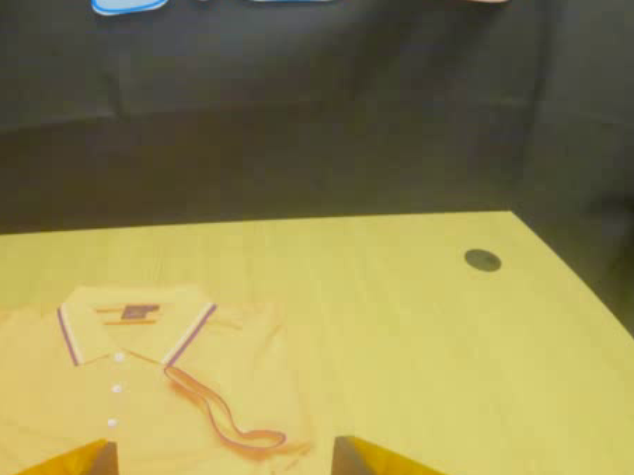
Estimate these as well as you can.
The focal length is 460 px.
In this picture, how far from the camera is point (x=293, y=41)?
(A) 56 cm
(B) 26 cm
A
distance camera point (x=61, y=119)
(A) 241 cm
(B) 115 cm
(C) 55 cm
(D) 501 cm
C
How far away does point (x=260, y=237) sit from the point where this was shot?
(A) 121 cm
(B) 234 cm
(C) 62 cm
C
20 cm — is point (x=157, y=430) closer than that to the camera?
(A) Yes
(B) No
B
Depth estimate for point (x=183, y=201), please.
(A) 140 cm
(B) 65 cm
B
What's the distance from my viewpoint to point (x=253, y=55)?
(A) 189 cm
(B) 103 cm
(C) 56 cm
C
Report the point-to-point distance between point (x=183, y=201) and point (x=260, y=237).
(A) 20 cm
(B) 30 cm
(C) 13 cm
C
